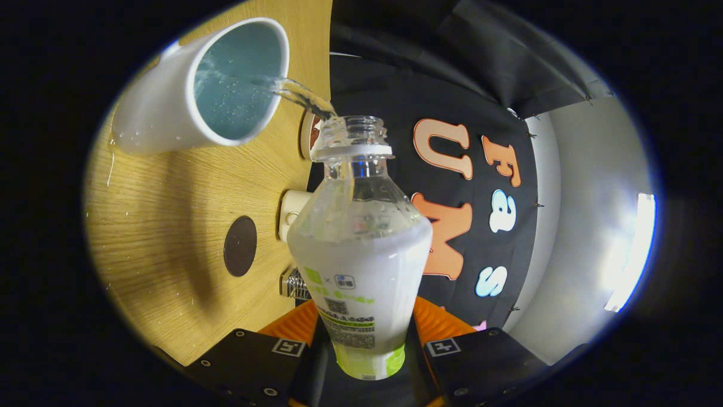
Query: How far off is the dark round coaster at pixel (240, 246) from whoever took this picture? In mm, please.
Result: roughly 305mm
Query: how far apart pixel (347, 213) and the dark round coaster at pixel (240, 246)
In mm, please.
Result: roughly 331mm
Query: So how far is pixel (358, 339) from pixel (376, 105)? In mm, please.
Result: roughly 883mm
